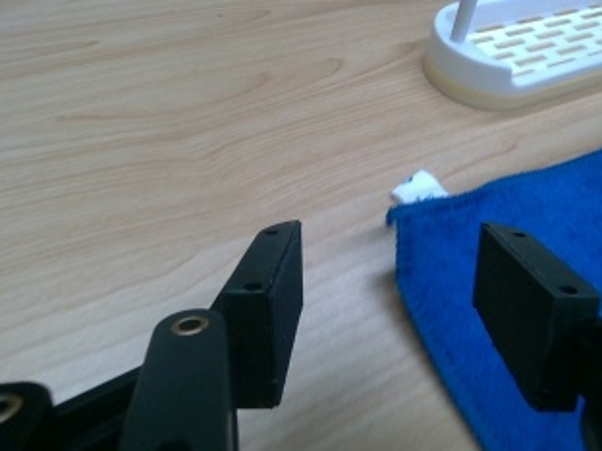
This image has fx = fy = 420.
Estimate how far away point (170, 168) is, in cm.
17.7
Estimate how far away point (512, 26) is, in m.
0.251
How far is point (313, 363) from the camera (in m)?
0.135
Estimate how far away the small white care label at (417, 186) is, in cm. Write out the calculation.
True span ~ 2.2 cm
Opposite edges: (391, 191), (439, 182)
Span in the image = sqrt((439 - 391)**2 + (191 - 182)**2) = 49 px
Depth = focal length * true span / span in the image = 420 * 2.2 / 49 = 18.9 cm
